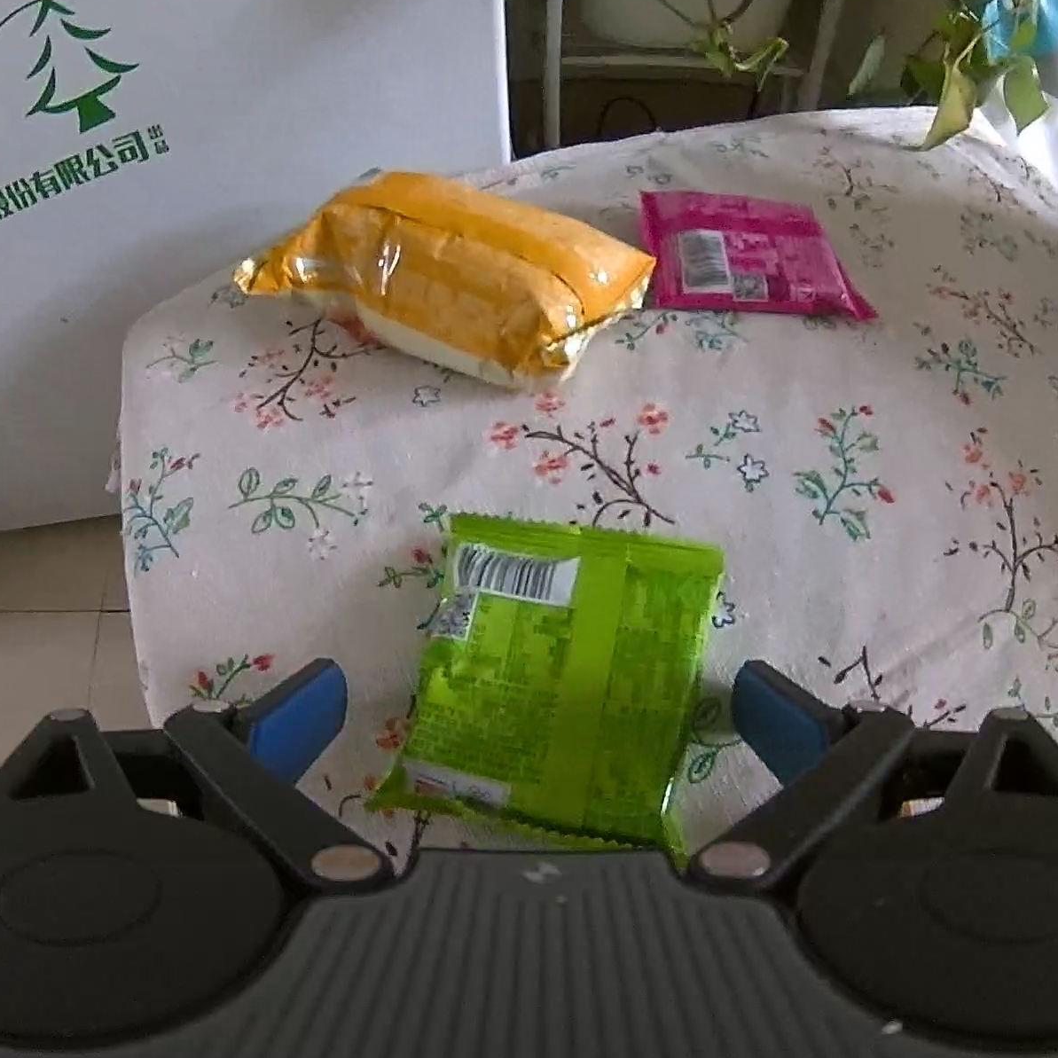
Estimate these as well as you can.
Which side of the pink packet at column 752, row 254 do I nudge, right or left, so it ends up farther from the middle of the image? -> Left.
Where would you grab the pink packet at column 752, row 254, its left or right side, to pull it out toward the nearest side edge of the image? -> Right.
